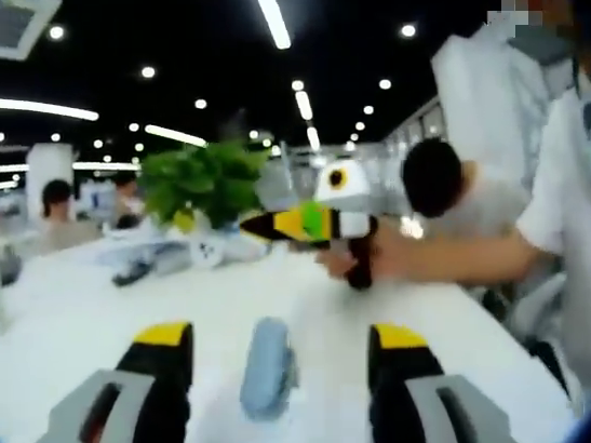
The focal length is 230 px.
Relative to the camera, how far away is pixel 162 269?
0.396 meters

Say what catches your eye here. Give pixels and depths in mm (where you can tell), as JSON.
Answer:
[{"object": "blue-grey punch", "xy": [267, 365], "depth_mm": 113}, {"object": "white table", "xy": [62, 320]}, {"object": "seated person", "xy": [445, 185], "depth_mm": 571}, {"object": "green plant", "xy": [198, 182], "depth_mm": 416}]

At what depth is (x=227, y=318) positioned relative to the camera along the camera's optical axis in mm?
243

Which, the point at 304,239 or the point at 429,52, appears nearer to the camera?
the point at 304,239

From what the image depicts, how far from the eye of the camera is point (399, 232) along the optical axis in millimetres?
296

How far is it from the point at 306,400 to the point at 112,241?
870 millimetres

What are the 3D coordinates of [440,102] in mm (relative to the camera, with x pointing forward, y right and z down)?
(3249, 2733, -2218)

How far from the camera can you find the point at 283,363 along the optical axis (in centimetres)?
11.7

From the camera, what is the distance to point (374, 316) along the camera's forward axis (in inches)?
9.04

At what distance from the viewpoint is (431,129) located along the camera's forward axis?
3.939m

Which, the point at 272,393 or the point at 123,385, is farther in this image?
the point at 272,393

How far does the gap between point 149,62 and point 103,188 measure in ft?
11.587

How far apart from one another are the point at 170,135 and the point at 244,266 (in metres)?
5.732

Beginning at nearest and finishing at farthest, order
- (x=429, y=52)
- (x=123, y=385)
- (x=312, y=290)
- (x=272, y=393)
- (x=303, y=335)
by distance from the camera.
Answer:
(x=123, y=385) → (x=272, y=393) → (x=303, y=335) → (x=312, y=290) → (x=429, y=52)

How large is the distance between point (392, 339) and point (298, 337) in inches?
5.48

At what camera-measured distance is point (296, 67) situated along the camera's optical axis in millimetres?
3065

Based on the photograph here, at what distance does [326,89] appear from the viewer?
3857 mm

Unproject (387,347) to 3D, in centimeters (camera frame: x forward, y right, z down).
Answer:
(8.2, 3.9, 5.3)
